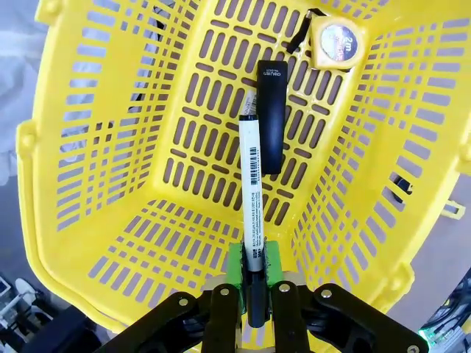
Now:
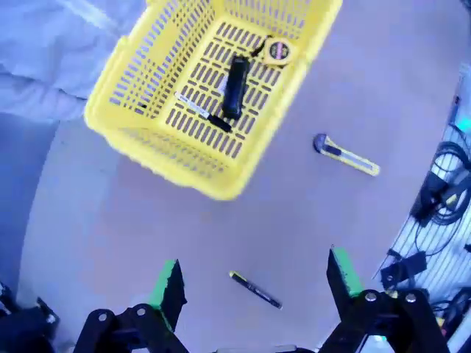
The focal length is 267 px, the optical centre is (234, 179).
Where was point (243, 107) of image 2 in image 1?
[285, 147]
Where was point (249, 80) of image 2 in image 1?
[290, 97]
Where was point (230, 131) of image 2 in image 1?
[269, 187]
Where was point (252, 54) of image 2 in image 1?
[289, 48]
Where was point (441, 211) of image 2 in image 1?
out of view
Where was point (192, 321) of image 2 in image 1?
out of view
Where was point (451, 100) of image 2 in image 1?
out of view
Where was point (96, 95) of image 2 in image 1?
[32, 241]
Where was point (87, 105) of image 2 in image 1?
[27, 257]
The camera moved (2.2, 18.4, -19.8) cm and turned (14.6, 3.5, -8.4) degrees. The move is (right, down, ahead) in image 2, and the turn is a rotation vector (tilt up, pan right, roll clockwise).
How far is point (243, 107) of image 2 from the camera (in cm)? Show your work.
Same point in image 1: (285, 147)
Lens distortion: small
Without the rotation = (285, 147) rotated by (-14.6, -3.5, 8.4) degrees = (268, 222)
Shift in y = 222 − 107 = 115 px
Pixels from centre = 222 − 179 = 43 px
Depth = (focal length × move down − pixels from centre × move ahead) ÷ shift = (267 × 18.4 − 43 × (-19.8)) ÷ 115 = (4912.8 − (-851.4)) ÷ 115 = 5764.2 ÷ 115 = 50.1 cm
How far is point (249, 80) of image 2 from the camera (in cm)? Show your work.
Same point in image 1: (290, 97)
Lens distortion: too large to triangulate
Estimated depth ≈ 49.5 cm
